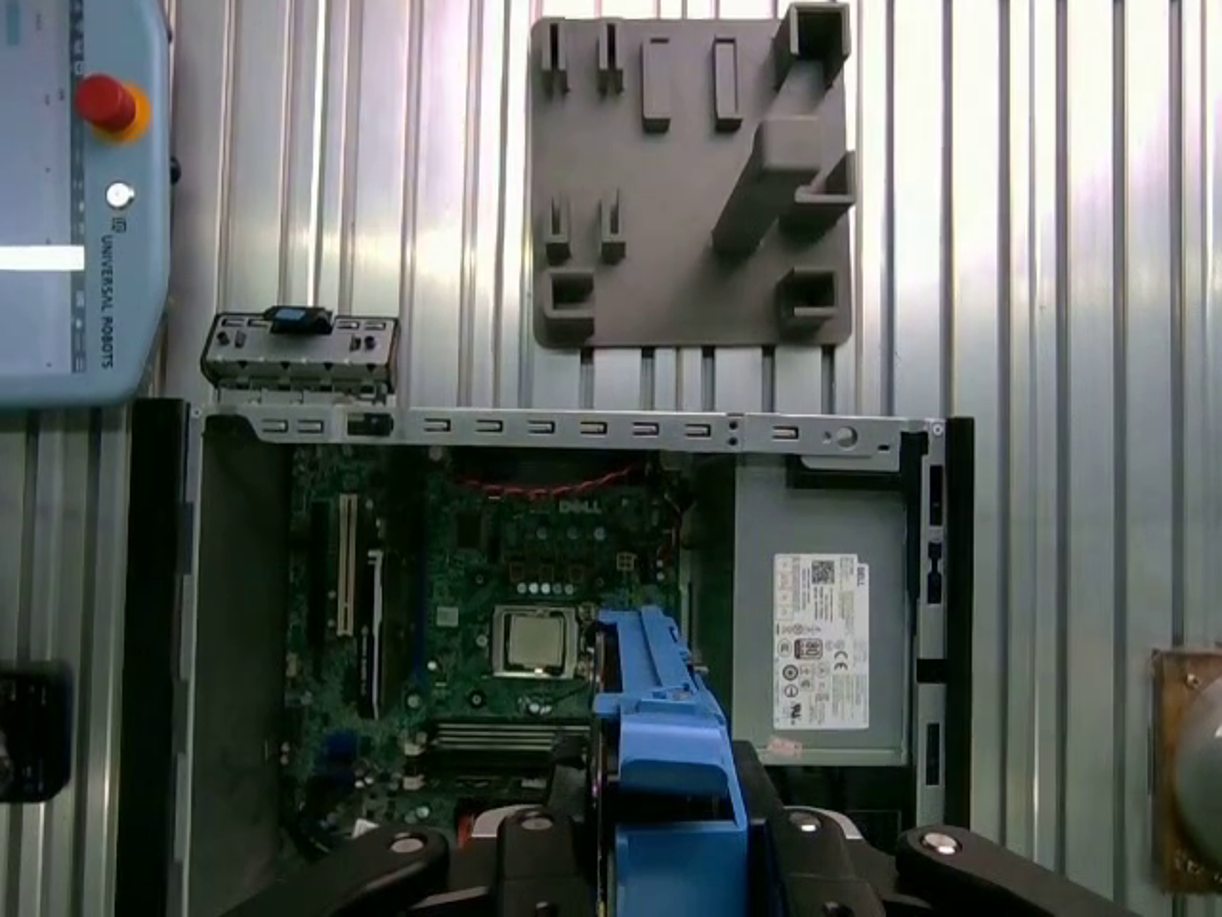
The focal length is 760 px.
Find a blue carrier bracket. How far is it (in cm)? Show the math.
Position in the image: (684, 864)
Edges: (618, 770), (732, 757)
Apparent span = √((732 - 618)² + (770 - 757)²) = 115 px
Real span ≈ 1.9 cm
Distance from the camera = focal length · real span / apparent span = 760 · 1.9 / 115 = 12.6 cm
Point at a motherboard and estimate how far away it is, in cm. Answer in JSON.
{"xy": [451, 574], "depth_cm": 46.8}
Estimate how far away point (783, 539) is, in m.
0.335
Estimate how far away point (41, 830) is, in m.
0.476
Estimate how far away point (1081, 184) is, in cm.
50.9
